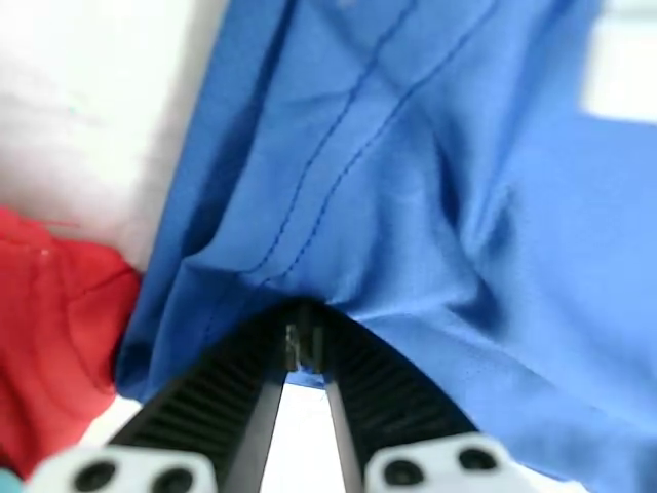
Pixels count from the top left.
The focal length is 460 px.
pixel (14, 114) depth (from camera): 3 inches.
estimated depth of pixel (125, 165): 3 inches.
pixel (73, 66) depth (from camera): 3 inches.
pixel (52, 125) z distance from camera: 3 inches.
